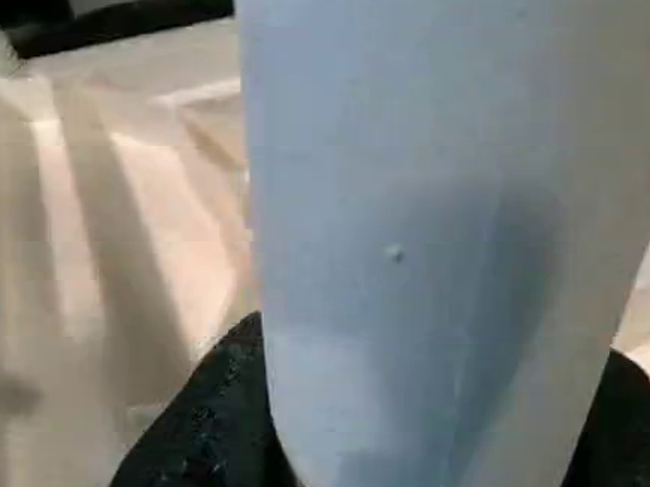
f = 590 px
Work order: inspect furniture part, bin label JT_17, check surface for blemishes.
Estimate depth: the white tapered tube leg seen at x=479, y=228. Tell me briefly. Depth: 4.7 cm.
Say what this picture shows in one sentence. A close-up shows a large, smooth, whitish tapered piece between dark gripper-like shapes, with crinkled beige sheeting behind it.
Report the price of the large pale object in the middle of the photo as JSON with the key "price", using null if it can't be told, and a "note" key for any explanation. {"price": null, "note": "The price can't be told from the photo."}
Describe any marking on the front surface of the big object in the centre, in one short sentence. It has a small pale speck or bump near the middle of its otherwise plain surface.
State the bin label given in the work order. The bin label is JT_17.
